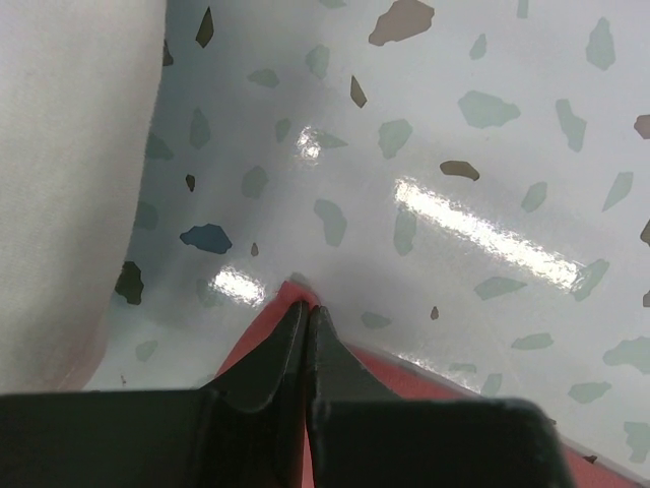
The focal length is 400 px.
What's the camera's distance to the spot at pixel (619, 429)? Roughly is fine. Roughly 0.15 meters from the viewpoint.
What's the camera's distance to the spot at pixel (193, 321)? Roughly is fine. Roughly 0.16 meters from the viewpoint.
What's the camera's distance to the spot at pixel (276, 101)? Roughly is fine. Roughly 0.14 meters from the viewpoint.
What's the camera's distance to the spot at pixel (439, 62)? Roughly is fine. Roughly 0.13 meters from the viewpoint.
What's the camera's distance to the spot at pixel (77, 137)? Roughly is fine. Roughly 0.06 meters from the viewpoint.
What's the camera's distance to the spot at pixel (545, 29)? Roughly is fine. Roughly 0.13 meters from the viewpoint.
